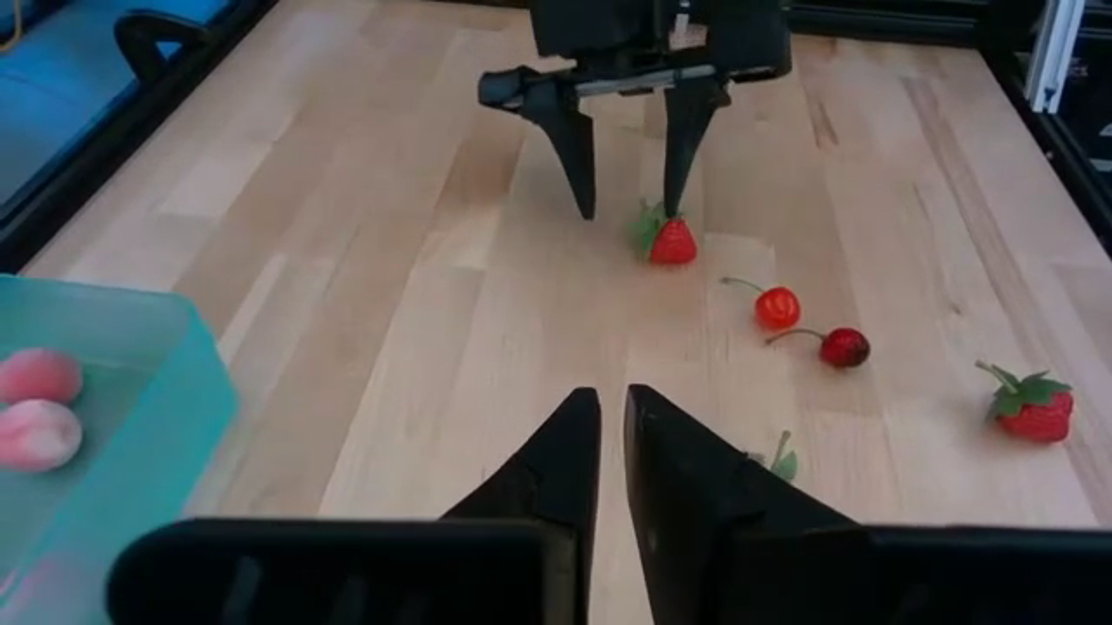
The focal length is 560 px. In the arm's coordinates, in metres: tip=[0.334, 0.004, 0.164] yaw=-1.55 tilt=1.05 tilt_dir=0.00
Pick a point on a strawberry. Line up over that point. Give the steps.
Strawberry: at (671, 242)
Going straight down, the gripper lands at: (572, 624)
Offset right in the picture ≈ 0.064 m
Offset up in the picture ≈ 0.210 m
Picture right, in the arm's axes = (cos(yaw), sin(yaw)) = (cos(-1.55), sin(-1.55)) = (0.021, -1.000)
Picture up, in the arm's axes = (-sin(yaw), cos(yaw)) = (1.000, 0.021)
Move = offset right · picture right + offset up · picture up = 0.064 · (0.021, -1.000) + 0.210 · (1.000, 0.021) = (0.211, -0.060) m
Goal = tip + move = (0.334, 0.004) + (0.211, -0.060) = (0.545, -0.056) m
Distance to move = √(0.211² + (-0.060)²) = 0.219 m
Already lined up (within 0.02 m)? 0.219 ≥ 0.02, so no
